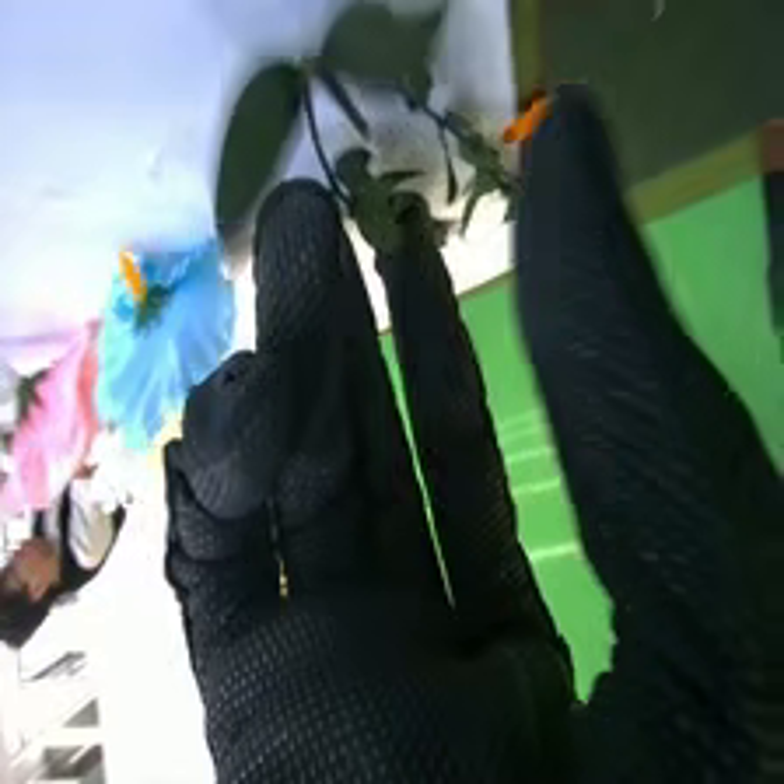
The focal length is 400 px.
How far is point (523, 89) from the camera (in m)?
0.10
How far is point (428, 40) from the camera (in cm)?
7.8
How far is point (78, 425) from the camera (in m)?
0.14
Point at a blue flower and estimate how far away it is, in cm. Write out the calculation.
Pixel: (173, 351)
Opposite edges: (103, 343), (229, 343)
Size in the image = 229 - 103 = 126 px
Actual size: about 3.8 cm
Distance from the camera = focal length * actual size / size in the image = 400 * 3.8 / 126 = 12.1 cm
